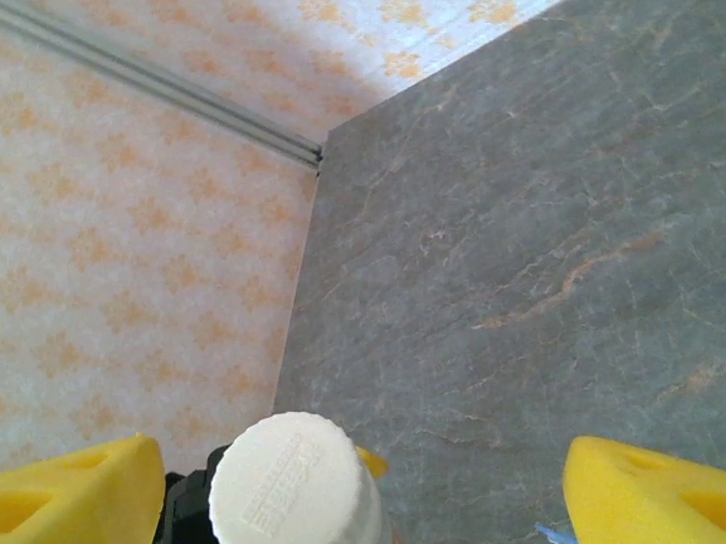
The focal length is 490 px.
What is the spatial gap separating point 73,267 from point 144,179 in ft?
0.516

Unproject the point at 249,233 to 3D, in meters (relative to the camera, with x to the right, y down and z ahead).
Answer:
(-0.184, -0.062, 0.801)

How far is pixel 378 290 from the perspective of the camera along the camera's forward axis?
0.583 metres

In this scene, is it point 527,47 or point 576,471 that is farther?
point 527,47

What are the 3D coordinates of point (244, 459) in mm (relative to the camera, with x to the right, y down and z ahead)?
(-32, 51, 133)

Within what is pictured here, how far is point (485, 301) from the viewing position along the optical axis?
1.472 feet

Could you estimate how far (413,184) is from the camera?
583 millimetres

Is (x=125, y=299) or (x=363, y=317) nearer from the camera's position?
(x=363, y=317)

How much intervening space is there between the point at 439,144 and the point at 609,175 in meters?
0.221

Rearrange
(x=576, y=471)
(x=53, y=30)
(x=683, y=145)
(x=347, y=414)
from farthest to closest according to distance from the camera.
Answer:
(x=53, y=30) > (x=347, y=414) > (x=683, y=145) > (x=576, y=471)

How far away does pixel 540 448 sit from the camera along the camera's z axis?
0.368 m

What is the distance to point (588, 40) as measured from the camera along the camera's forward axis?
1.419 ft

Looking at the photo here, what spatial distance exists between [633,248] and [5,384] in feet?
2.282

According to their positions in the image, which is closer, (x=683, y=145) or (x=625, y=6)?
(x=683, y=145)

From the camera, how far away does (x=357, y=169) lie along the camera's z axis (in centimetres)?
69.8

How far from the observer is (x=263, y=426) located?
0.457 ft

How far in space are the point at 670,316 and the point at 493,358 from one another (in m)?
0.144

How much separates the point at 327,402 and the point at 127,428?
29.5 cm

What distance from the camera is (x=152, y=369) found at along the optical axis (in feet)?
2.289

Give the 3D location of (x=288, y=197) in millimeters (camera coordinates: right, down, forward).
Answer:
(-128, -129, 847)

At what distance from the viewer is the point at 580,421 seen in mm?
349

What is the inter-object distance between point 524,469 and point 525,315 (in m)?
0.121

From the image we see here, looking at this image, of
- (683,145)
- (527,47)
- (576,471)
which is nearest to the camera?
(576,471)
